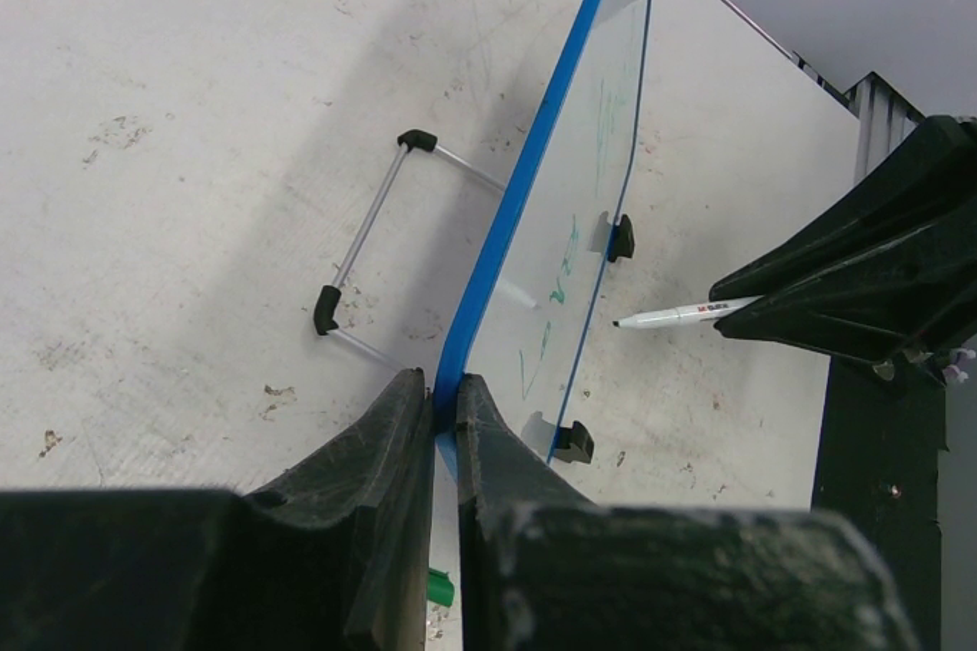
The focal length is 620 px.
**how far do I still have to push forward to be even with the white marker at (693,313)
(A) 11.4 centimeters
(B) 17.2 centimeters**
(A) 11.4 centimeters

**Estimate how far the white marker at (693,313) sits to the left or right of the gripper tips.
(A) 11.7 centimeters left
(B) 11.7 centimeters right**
(B) 11.7 centimeters right

